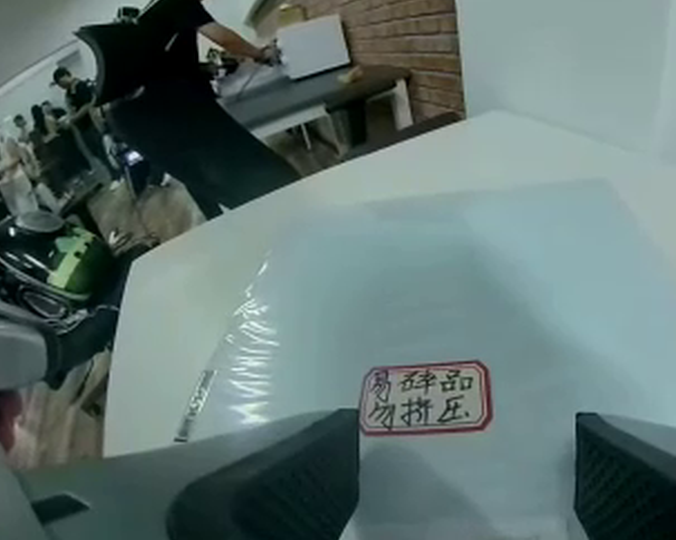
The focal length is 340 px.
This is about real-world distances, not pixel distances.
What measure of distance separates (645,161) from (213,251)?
51.4cm

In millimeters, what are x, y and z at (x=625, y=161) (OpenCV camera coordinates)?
(320, -127, 276)

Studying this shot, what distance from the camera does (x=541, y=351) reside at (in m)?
0.127

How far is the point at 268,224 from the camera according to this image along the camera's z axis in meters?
0.404

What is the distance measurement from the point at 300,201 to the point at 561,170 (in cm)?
31.2

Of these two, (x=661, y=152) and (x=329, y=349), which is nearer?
(x=329, y=349)

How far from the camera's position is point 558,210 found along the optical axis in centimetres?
25.2

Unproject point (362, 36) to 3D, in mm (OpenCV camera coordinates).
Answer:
(43, -1038, 1352)

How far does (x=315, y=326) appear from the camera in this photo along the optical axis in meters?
0.179

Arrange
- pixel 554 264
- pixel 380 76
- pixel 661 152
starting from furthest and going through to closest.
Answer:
pixel 380 76 > pixel 661 152 > pixel 554 264

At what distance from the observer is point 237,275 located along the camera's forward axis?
345 mm

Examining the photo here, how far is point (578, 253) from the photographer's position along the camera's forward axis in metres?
0.207

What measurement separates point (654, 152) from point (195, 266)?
0.547 m

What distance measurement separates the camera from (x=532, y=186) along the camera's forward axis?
0.297 m

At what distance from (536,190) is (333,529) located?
0.323m

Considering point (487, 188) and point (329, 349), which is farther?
point (487, 188)

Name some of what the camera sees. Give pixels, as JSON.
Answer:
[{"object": "person", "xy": [186, 47]}, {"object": "sticker", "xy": [425, 393]}]

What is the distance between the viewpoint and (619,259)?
18.7 centimetres
